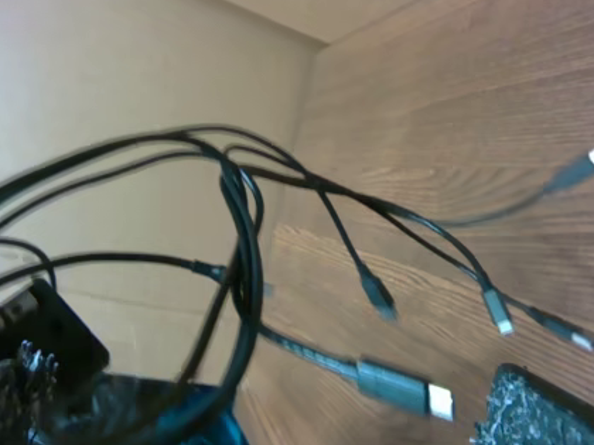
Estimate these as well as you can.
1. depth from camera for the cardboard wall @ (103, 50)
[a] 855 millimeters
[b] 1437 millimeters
a
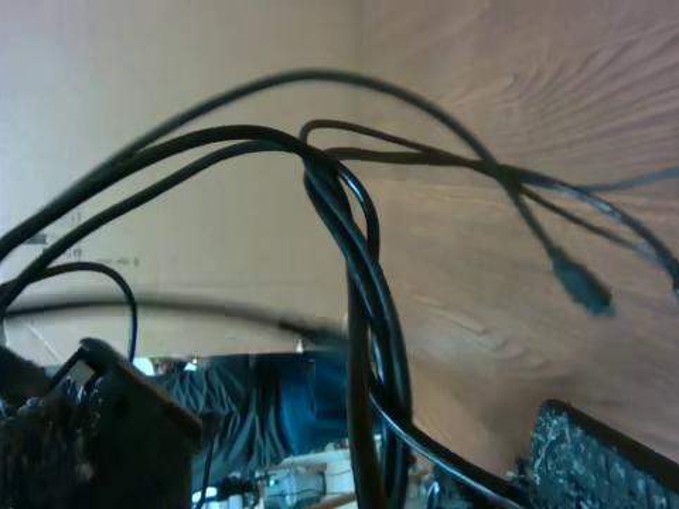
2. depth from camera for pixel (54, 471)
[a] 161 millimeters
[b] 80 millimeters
b
